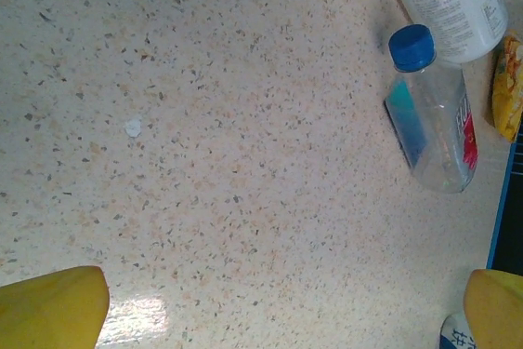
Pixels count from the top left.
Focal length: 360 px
Fingertips to the bottle @ column 426, row 103, what's the distance? I need it in cm. Just the number.
Answer:
22.9
